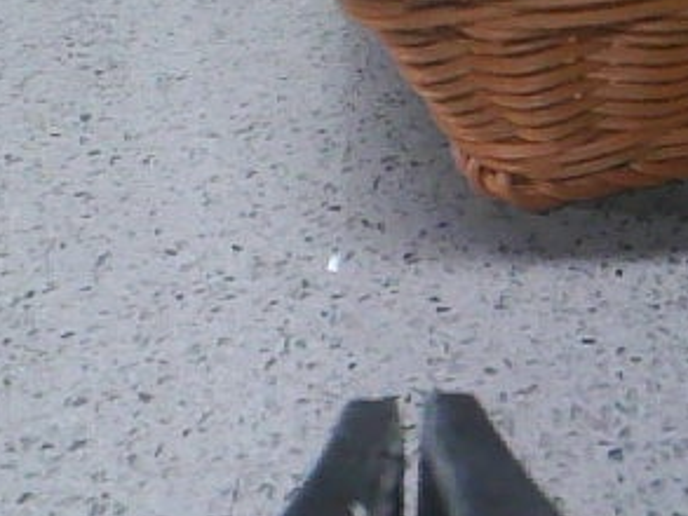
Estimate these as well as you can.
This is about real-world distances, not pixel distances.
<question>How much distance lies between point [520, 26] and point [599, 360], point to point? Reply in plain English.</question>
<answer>About 5.6 centimeters, straight-line.</answer>
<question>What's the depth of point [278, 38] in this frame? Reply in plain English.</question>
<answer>That's 29.4 centimeters.</answer>
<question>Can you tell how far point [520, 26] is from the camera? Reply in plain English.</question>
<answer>The depth is 17.7 centimeters.</answer>
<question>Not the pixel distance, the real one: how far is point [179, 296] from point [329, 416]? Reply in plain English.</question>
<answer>The distance is about 4.4 centimeters.</answer>
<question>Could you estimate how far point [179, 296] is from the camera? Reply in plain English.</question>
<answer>The camera is 21.5 centimeters from point [179, 296].</answer>
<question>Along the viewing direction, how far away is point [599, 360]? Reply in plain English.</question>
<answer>It's roughly 18.8 centimeters from the lens.</answer>
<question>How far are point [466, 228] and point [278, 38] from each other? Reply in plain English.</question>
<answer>The distance is about 9.8 centimeters.</answer>
